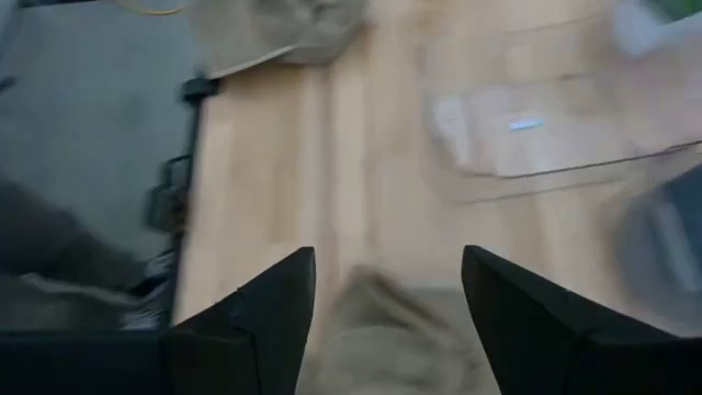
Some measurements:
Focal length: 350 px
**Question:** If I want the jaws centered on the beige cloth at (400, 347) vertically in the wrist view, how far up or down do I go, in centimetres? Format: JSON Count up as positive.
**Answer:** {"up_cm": -20.5}

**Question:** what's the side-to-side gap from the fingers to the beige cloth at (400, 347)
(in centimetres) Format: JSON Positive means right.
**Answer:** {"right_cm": 3.7}

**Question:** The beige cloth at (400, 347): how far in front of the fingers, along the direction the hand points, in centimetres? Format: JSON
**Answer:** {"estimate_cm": 18.1}

